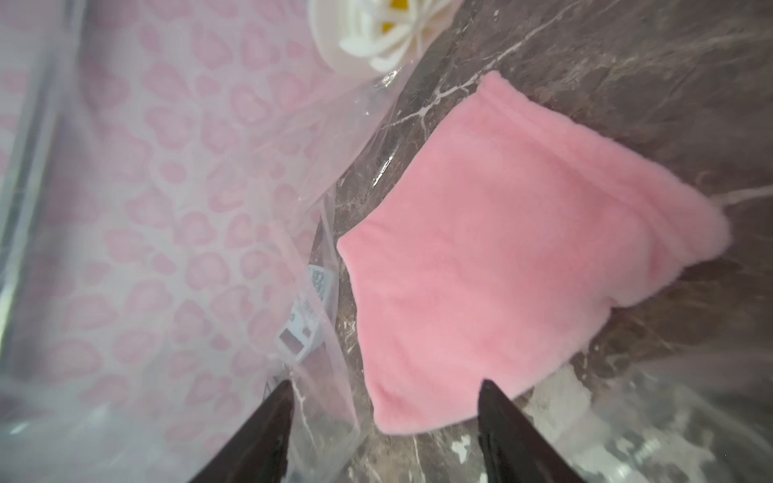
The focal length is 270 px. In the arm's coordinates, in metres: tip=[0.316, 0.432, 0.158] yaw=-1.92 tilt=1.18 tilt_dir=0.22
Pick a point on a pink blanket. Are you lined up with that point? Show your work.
Pink blanket: pixel (530, 228)
Where the gripper would land, going straight down: (561, 388)
Gap right in the picture ≈ 0.015 m (as if seen from straight overhead; perspective puts the point's pixel left of the landing spot)
Gap up in the picture ≈ 0.092 m
Picture right, in the arm's axes = (cos(yaw), sin(yaw)) = (cos(-1.92), sin(-1.92)) = (-0.342, -0.940)
Picture up, in the arm's axes = (-sin(yaw), cos(yaw)) = (0.940, -0.342)
Move = gap right × picture right + gap up × picture up = 0.015 × (-0.342, -0.940) + 0.092 × (0.940, -0.342) = (0.081, -0.046) m
Goal = tip + move = (0.316, 0.432) + (0.081, -0.046) = (0.397, 0.386) m
Length of the move = √(0.081² + (-0.046)²) = 0.093 m
Lined up (within 0.02 m)? 0.093 ≥ 0.02, so no
